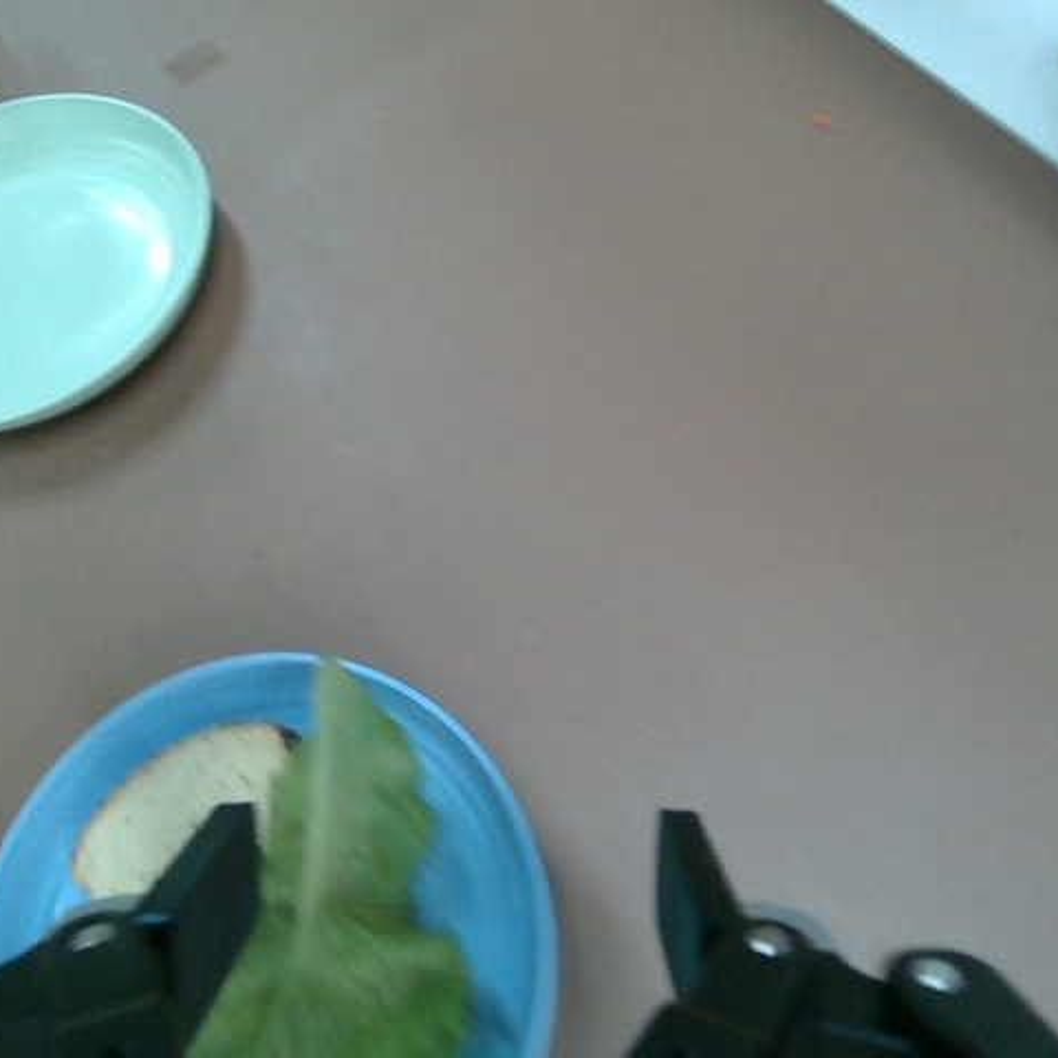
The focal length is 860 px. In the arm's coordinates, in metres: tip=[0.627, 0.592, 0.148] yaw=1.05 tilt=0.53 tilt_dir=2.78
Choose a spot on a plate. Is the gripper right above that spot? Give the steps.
Plate: at (16, 258)
Spot straight below the gripper: (519, 866)
Offset right in the picture: about -0.251 m
Offset up in the picture: about 0.287 m
Picture right, in the arm's axes = (cos(yaw), sin(yaw)) = (cos(1.05), sin(1.05)) = (0.498, 0.867)
Picture up, in the arm's axes = (-sin(yaw), cos(yaw)) = (-0.867, 0.498)
Move = offset right * picture right + offset up * picture up = -0.251 * (0.498, 0.867) + 0.287 * (-0.867, 0.498) = (-0.374, -0.075) m
Goal = tip + move = (0.627, 0.592) + (-0.374, -0.075) = (0.253, 0.517) m
Distance to move = sqrt((-0.374)^2 + (-0.075)^2) = 0.381 m
Lined up (within 0.02 m)? 0.381 >= 0.02, so no
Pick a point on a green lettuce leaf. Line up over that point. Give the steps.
Green lettuce leaf: at (333, 979)
Spot straight below the gripper: (519, 866)
Offset right in the picture: about -0.057 m
Offset up in the picture: about -0.033 m
Picture right, in the arm's axes = (cos(yaw), sin(yaw)) = (cos(1.05), sin(1.05)) = (0.498, 0.867)
Picture up, in the arm's axes = (-sin(yaw), cos(yaw)) = (-0.867, 0.498)
Move = offset right * picture right + offset up * picture up = -0.057 * (0.498, 0.867) + (-0.033) * (-0.867, 0.498) = (0.000, -0.066) m
Goal = tip + move = (0.627, 0.592) + (0.000, -0.066) = (0.627, 0.526) m
Distance to move = sqrt(0.000^2 + (-0.066)^2) = 0.066 m
Lined up before the move (within 0.02 m)? 0.066 >= 0.02, so no
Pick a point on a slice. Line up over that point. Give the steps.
Slice: at (144, 825)
Spot straight below the gripper: (519, 866)
Offset right in the picture: about -0.133 m
Offset up in the picture: about 0.015 m
Picture right, in the arm's axes = (cos(yaw), sin(yaw)) = (cos(1.05), sin(1.05)) = (0.498, 0.867)
Picture up, in the arm's axes = (-sin(yaw), cos(yaw)) = (-0.867, 0.498)
Move = offset right * picture right + offset up * picture up = -0.133 * (0.498, 0.867) + 0.015 * (-0.867, 0.498) = (-0.079, -0.108) m
Goal = tip + move = (0.627, 0.592) + (-0.079, -0.108) = (0.548, 0.484) m
Distance to move = sqrt((-0.079)^2 + (-0.108)^2) = 0.134 m
Lined up before the move (within 0.02 m)? 0.134 >= 0.02, so no
